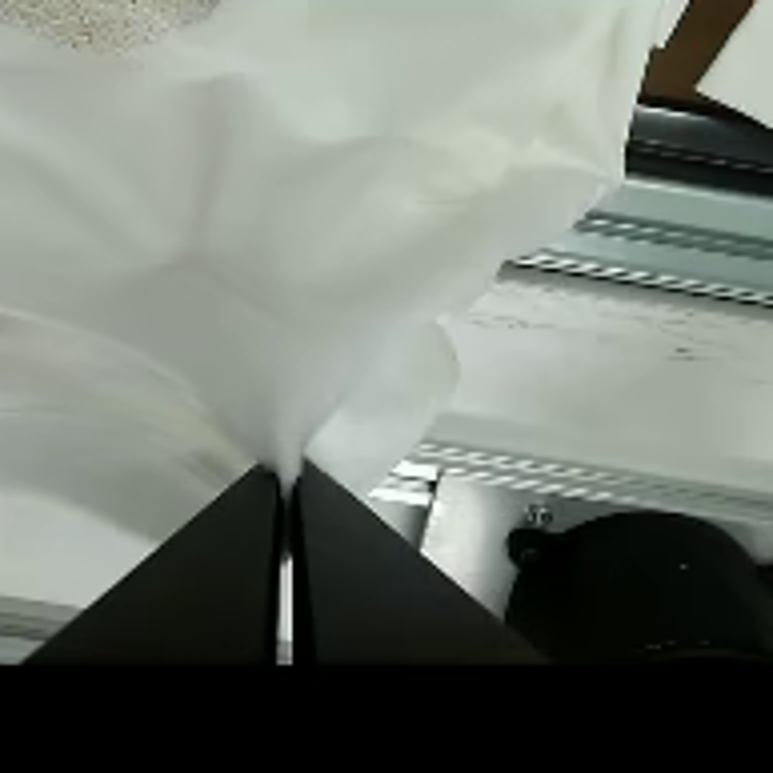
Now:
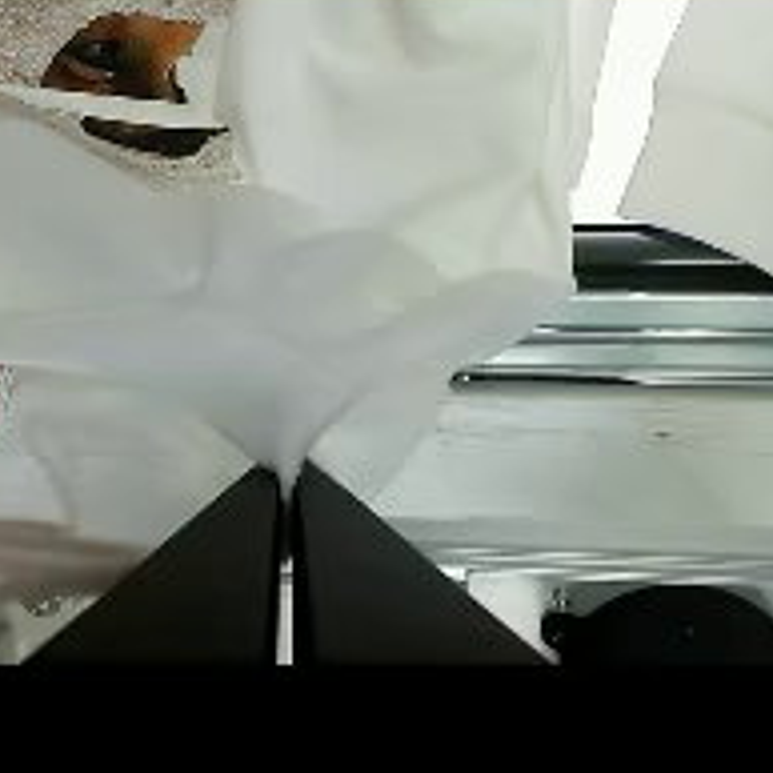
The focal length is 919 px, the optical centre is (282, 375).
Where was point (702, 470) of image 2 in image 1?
[709, 392]
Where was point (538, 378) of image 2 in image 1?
[557, 271]
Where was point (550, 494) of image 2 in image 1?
[543, 402]
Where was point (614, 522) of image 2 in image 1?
[605, 439]
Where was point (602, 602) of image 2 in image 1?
[579, 522]
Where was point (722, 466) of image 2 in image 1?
[731, 390]
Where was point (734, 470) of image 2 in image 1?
[742, 395]
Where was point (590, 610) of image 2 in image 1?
[564, 529]
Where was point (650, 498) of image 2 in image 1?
[648, 417]
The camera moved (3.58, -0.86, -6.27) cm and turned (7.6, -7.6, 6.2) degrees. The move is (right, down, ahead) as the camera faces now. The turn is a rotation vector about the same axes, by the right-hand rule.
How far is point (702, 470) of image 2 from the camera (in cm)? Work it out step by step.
In image 1: (709, 392)
Lens distortion: small
Corrected for the turn = (709, 392) rotated by (-7.6, 7.6, -6.2) degrees = (878, 463)
Shift in x = 878 − 702 = 176 px
Pixels from centre = 878 − 282 = 596 px
Depth = (focal length × move right − pixels from centre × move ahead) / shift = (919 × 3.58 − 596 × (-6.27)) / 176 = (3290.02 − (-3736.92)) / 176 = 7026.94 / 176 = 39.9 cm
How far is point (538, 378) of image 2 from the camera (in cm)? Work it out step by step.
In image 1: (557, 271)
Lens distortion: small
Corrected for the turn = (557, 271) rotated by (-7.6, 7.6, -6.2) degrees = (686, 354)
Shift in x = 686 − 538 = 148 px
Pixels from centre = 686 − 282 = 404 px
Depth = (focal length × move right − pixels from centre × move ahead) / shift = (919 × 3.58 − 404 × (-6.27)) / 148 = (3290.02 − (-2533.08)) / 148 = 5823.1 / 148 = 39.3 cm
